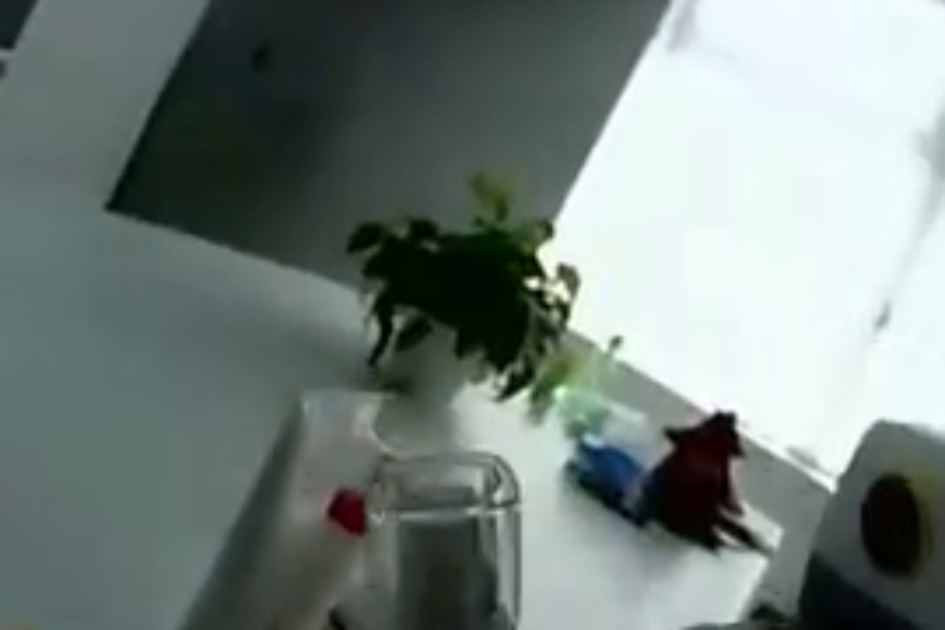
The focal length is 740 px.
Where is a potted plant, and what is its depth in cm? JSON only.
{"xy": [470, 299], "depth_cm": 110.1}
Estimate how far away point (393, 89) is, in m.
3.121
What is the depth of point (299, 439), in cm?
30.1
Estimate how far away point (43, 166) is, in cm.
276.9
